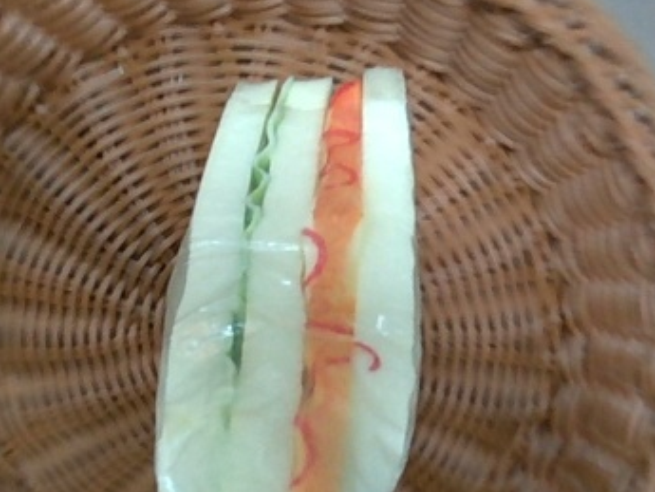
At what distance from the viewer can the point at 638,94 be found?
0.204 metres

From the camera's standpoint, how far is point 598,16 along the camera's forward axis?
20.2cm

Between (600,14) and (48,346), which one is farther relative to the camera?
(48,346)

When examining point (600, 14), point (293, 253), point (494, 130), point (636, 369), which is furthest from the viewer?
point (494, 130)

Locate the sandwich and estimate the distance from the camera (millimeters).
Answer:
(291, 361), 142 millimeters

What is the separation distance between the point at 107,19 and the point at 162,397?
0.147 metres

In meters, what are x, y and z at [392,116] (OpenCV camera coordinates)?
(0.015, -0.030, 0.174)

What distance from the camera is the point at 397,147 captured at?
16.9 cm

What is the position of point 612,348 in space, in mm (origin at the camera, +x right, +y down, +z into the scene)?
(93, 34, 239)

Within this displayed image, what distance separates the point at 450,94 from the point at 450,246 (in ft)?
0.168

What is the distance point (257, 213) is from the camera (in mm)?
159

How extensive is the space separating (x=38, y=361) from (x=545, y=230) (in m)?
0.189

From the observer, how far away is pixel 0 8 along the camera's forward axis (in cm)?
22.0

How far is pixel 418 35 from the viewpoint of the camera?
0.769 ft

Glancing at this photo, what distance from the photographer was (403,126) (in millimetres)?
173

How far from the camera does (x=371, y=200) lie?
16.1 centimetres

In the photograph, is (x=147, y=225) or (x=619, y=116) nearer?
(x=619, y=116)

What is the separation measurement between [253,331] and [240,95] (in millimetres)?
65
